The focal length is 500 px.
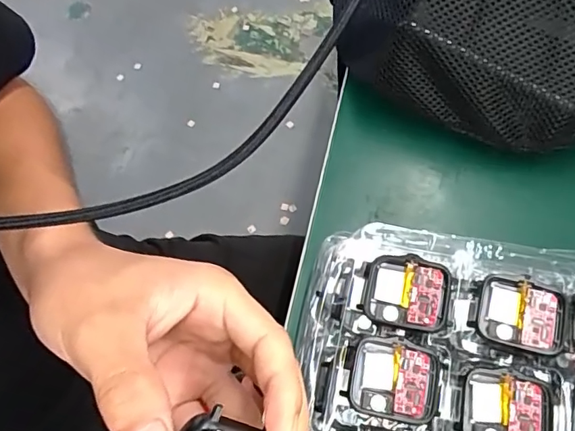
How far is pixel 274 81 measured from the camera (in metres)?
1.217

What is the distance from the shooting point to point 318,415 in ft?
0.871

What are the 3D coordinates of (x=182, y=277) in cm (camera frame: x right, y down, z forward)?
(-4.6, 2.8, 22.4)

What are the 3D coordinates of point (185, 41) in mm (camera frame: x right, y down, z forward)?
(-258, -443, 1290)

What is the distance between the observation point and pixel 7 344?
32.5 centimetres

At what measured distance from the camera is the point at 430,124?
0.359m

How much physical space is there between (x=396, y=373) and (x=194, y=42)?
1193mm

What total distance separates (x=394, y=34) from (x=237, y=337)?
0.761ft

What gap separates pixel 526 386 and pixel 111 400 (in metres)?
0.191

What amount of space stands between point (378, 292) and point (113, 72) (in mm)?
1188

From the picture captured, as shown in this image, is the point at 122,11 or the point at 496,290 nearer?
the point at 496,290

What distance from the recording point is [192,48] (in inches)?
50.50

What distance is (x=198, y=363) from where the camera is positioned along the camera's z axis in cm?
23.9

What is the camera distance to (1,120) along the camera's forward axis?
335 mm

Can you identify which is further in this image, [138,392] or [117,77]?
[117,77]

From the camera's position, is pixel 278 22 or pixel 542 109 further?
pixel 278 22

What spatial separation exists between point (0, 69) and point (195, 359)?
0.253 m

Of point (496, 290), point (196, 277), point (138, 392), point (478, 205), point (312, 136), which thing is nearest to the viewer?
point (138, 392)

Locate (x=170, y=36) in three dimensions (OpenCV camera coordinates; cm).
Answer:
(-29.9, -45.9, 130.6)

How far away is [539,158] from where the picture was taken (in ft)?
1.135

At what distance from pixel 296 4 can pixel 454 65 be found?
1.079 metres

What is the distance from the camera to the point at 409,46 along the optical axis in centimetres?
33.1

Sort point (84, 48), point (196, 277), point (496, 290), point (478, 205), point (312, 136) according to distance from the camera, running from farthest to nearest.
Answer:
point (84, 48) → point (312, 136) → point (478, 205) → point (496, 290) → point (196, 277)
